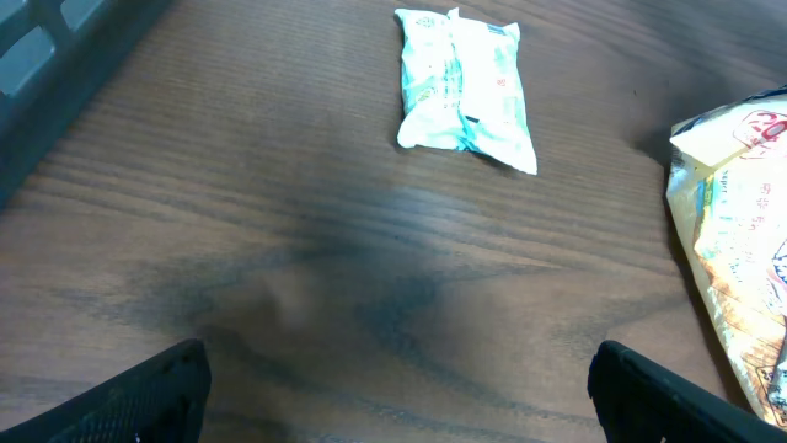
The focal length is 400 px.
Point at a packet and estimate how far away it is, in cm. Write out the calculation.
Location: (462, 94)
Edge pixels: (403, 92), (522, 91)
Apparent size = √((522 − 403)² + (92 − 91)²) = 119 px
Physical size ≈ 7.6 cm
Depth = focal length × physical size / apparent size = 400 × 7.6 / 119 = 25.5 cm
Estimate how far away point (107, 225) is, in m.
0.18
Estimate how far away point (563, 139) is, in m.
0.26
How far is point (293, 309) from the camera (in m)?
0.18
